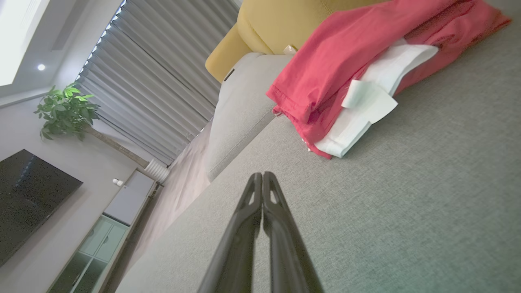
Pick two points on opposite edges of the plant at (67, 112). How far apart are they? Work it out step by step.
Actual size ≈ 77.5 cm
Endpoints: (47, 138), (82, 94)
Size in pixels = √((82 − 47)² + (138 − 94)²) = 56 px
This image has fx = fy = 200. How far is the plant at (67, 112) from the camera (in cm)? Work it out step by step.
Distance = focal length × actual size / size in pixels = 200 × 77.5 / 56 = 276.8 cm
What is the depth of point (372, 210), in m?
0.154
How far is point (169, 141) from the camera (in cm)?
393.1
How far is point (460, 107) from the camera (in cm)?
15.0
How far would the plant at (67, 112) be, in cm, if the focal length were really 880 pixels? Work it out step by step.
Distance = focal length × actual size / size in pixels = 880 × 77.5 / 56 = 1217.9 cm
